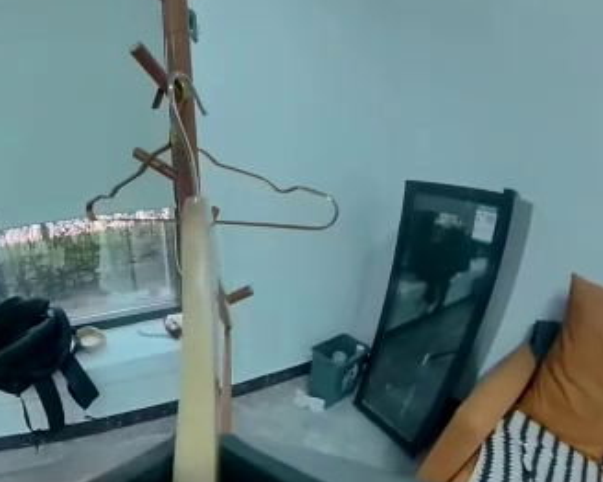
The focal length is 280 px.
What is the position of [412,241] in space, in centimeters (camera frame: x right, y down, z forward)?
(41.9, -0.5, 109.7)

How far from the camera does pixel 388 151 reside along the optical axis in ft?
4.98

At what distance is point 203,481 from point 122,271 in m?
1.32

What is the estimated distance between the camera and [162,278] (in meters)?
1.26

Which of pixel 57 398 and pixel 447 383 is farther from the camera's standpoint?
pixel 447 383

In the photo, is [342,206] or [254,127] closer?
[254,127]

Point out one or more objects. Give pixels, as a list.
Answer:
- wooden hanger [197, 446]
- stand [173, 21]

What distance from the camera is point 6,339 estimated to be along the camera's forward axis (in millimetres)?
508

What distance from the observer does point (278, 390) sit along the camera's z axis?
4.383 feet

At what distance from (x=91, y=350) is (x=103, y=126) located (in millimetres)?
917

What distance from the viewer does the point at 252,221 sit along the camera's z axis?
1.10 meters

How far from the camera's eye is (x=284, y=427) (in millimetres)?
1097

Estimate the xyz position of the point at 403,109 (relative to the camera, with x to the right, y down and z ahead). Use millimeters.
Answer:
(549, -679, 1488)

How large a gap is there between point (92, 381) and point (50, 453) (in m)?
0.42

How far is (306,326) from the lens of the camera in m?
1.41

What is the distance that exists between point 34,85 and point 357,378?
190.7cm

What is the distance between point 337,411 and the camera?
4.129ft

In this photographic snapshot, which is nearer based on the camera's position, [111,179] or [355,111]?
[111,179]
